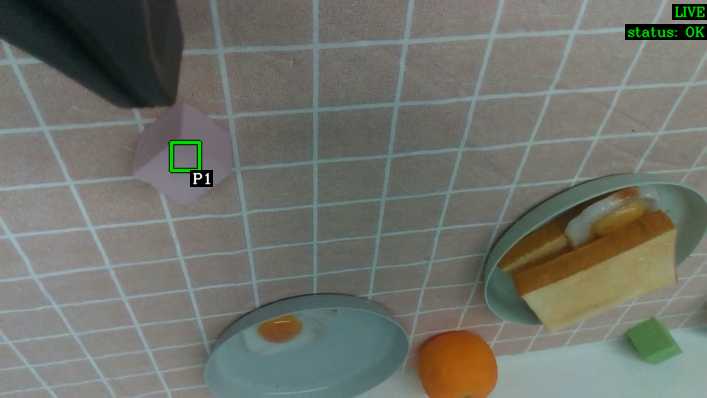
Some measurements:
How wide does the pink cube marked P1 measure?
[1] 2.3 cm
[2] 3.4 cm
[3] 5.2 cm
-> [3] 5.2 cm
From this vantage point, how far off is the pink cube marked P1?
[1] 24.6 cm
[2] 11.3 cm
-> [1] 24.6 cm
